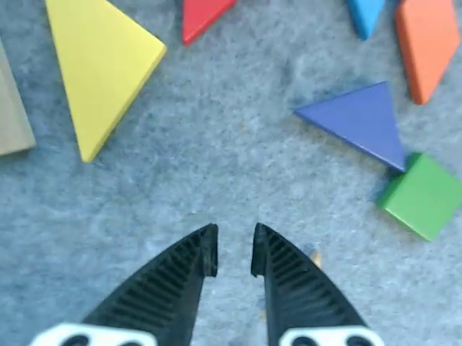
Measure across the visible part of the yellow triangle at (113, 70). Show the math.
Actual size ≈ 4.6 cm
Edges: (63, 82), (160, 59)
Apparent size = √((160 - 63)² + (82 - 59)²) = 100 px
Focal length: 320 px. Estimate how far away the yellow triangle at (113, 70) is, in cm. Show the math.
Distance = focal length × actual size / apparent size = 320 × 4.6 / 100 = 14.7 cm
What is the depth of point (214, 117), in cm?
16.8
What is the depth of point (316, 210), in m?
0.180
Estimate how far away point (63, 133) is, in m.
0.164
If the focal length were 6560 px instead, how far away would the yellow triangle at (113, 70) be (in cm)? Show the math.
Distance = focal length × actual size / apparent size = 6560 × 4.6 / 100 = 301.8 cm
